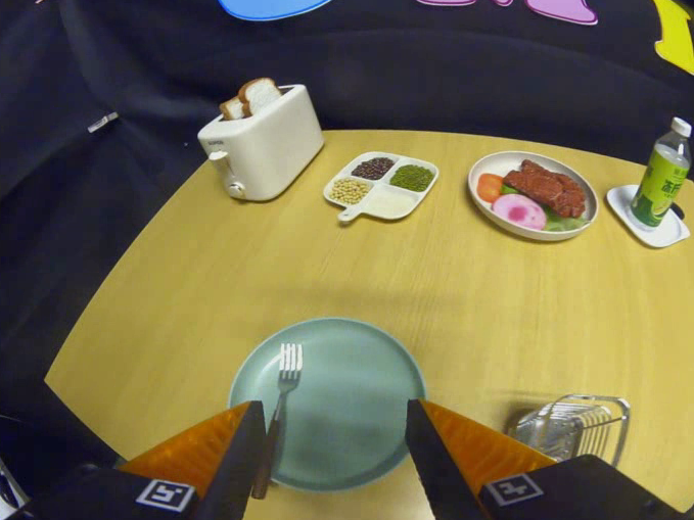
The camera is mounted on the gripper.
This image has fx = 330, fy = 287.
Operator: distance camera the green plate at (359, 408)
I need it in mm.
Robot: It's about 295 mm away.
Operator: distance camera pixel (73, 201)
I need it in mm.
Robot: It's about 672 mm away.
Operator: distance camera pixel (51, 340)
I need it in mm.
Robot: It's about 648 mm away.
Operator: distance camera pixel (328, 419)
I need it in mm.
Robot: It's about 292 mm away.
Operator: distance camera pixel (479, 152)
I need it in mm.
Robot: It's about 558 mm away.
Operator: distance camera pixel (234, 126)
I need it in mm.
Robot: It's about 473 mm away.
